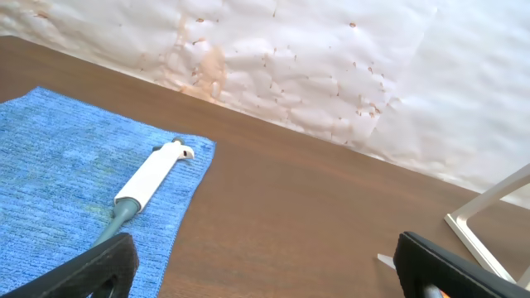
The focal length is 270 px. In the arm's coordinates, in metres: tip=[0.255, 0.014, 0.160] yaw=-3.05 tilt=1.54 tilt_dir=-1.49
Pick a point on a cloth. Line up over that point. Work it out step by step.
Cloth: pixel (50, 190)
Where the gripper would land: below the picture
Gap right in the picture ≈ -0.184 m
Gap up in the picture ≈ 0.142 m
Picture right, in the arm's axes = (cos(yaw), sin(yaw)) = (cos(-3.05), sin(-3.05)) = (-0.996, -0.091)
Picture up, in the arm's axes = (-sin(yaw), cos(yaw)) = (0.091, -0.996)
Move = gap right × picture right + gap up × picture up = -0.184 × (-0.996, -0.091) + 0.142 × (0.091, -0.996) = (0.196, -0.125) m
Goal = tip + move = (0.255, 0.014) + (0.196, -0.125) = (0.451, -0.111) m
Distance to move = √(0.196² + (-0.125)²) = 0.232 m
Lined up before moving (within 0.02 m)? 0.232 ≥ 0.02, so no
